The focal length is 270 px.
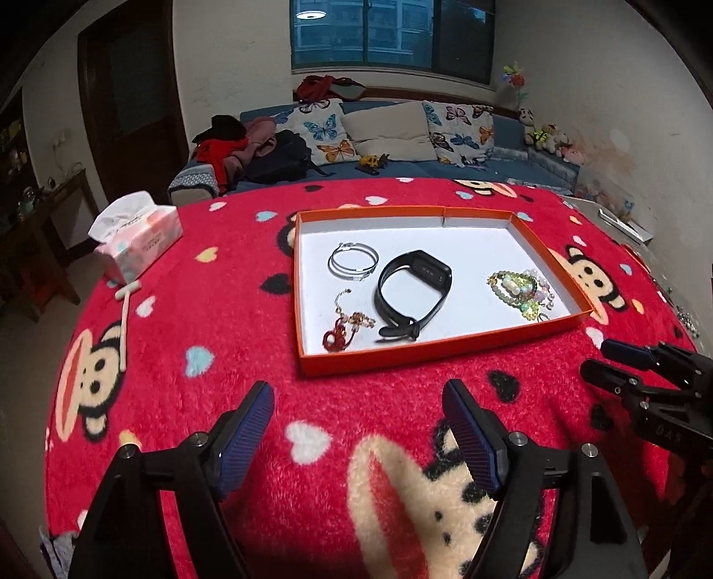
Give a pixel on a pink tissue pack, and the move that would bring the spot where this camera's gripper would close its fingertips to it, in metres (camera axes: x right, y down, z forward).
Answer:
(137, 235), offset (-0.279, -0.129, 0.125)

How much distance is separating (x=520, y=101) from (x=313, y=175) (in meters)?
2.208

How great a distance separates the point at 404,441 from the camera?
0.167 meters

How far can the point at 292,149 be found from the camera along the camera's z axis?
1226 millimetres

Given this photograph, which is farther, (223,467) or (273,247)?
(273,247)

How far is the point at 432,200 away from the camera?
0.398m

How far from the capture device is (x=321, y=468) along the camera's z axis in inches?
6.06

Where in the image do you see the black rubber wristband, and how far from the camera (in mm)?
(411, 293), 257 mm

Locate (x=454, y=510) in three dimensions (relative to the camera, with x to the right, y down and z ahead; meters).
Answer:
(0.062, 0.128, 0.132)

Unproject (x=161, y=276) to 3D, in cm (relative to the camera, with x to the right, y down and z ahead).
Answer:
(-24.5, -4.2, 27.9)

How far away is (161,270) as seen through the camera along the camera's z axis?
0.287m

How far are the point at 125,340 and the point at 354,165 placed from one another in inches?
58.38

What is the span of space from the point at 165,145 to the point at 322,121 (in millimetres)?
1261

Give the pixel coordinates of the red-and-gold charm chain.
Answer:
(345, 327)

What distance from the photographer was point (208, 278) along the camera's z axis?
0.900 feet

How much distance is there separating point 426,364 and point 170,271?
0.314 meters

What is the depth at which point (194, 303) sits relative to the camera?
0.817 feet

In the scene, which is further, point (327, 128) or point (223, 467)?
point (327, 128)

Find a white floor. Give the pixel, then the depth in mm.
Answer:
(325, 311), 238 mm

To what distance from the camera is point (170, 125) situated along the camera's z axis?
1.320 m

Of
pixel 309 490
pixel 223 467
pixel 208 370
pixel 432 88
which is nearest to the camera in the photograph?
pixel 223 467

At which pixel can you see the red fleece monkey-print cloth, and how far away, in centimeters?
[214,311], 24.2 centimeters
